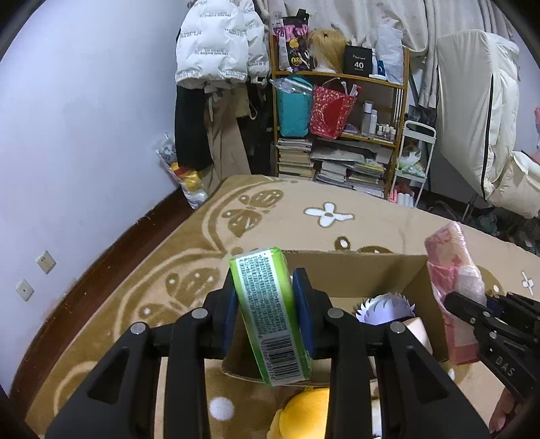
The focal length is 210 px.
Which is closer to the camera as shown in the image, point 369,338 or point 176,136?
point 369,338

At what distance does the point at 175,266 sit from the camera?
0.375 meters

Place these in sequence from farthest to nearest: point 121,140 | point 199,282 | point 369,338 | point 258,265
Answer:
point 121,140
point 199,282
point 258,265
point 369,338

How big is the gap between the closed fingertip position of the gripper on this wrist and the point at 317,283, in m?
0.168

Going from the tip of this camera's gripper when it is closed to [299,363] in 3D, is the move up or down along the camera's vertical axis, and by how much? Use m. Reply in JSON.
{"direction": "down", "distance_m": 0.038}

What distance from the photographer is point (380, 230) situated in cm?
41.5

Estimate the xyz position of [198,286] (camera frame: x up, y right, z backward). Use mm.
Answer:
(-117, -121, -342)

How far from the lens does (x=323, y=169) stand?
1.147 meters

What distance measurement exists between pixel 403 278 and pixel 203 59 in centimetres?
89.3

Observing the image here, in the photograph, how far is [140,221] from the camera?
3.515 ft

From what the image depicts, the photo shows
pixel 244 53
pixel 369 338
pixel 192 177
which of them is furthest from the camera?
pixel 192 177

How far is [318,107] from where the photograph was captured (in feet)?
2.891

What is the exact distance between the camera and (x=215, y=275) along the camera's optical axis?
348 mm

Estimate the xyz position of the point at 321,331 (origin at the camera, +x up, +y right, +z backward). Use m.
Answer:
(-0.043, 0.021, -0.071)

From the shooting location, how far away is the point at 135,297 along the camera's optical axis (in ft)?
1.019

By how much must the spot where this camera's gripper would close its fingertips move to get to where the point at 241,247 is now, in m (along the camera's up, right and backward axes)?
(-0.018, -0.049, -0.265)

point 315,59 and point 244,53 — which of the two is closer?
point 244,53

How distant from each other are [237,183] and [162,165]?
0.747 m

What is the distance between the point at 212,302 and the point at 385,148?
3.972ft

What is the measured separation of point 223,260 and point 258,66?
88.5cm

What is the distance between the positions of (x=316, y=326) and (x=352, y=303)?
0.258 m

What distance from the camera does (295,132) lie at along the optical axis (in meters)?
1.029

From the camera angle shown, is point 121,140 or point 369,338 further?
point 121,140

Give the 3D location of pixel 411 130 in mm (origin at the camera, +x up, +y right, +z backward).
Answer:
(461, 741, -803)

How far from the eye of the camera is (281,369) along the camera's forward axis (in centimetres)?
8.7

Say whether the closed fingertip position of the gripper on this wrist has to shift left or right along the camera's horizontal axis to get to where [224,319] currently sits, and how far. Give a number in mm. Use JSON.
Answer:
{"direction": "left", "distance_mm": 17}

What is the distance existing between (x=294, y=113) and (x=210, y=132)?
44.5 centimetres
